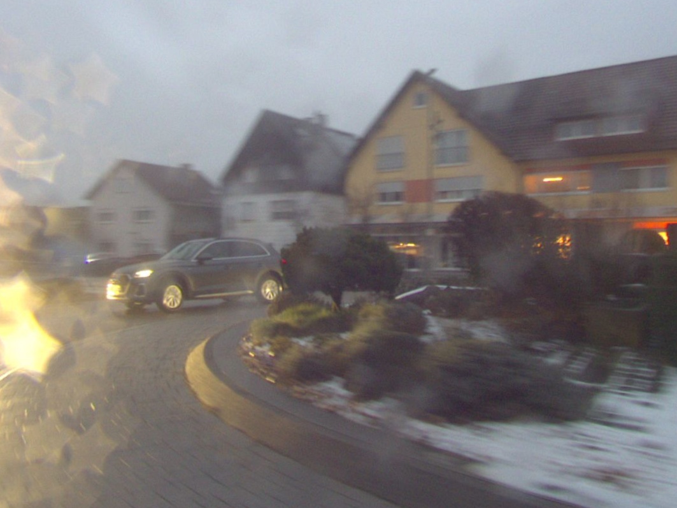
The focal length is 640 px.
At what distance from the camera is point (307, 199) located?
151 ft

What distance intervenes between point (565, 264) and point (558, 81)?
119 feet

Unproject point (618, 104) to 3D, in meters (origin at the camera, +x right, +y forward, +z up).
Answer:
(14.31, 33.72, 7.52)

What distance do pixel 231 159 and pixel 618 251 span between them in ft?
146

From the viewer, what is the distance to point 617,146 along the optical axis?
32.9 m

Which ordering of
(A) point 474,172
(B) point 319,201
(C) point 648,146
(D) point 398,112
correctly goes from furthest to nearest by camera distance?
(B) point 319,201, (D) point 398,112, (A) point 474,172, (C) point 648,146

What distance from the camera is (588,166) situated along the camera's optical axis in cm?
3395

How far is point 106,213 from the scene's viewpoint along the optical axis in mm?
56312

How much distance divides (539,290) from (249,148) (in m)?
43.3

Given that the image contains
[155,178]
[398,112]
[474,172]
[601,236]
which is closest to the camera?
[601,236]

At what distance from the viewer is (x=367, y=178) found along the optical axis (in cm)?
4153

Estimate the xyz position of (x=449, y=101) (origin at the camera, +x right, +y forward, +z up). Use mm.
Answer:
(6474, 37722, 8724)

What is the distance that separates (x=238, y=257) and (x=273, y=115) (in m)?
35.0

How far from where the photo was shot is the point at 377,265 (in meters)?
8.00

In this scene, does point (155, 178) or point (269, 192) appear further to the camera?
point (155, 178)

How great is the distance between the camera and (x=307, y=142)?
162 feet

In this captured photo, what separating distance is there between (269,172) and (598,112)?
2347cm

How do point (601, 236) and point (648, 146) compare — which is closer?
point (601, 236)

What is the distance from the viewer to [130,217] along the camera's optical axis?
54709 millimetres

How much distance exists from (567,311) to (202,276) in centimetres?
978

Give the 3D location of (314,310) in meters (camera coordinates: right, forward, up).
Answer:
(-0.35, 8.95, -0.76)

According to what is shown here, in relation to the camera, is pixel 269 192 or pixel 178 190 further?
pixel 178 190

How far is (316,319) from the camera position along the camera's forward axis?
325 inches
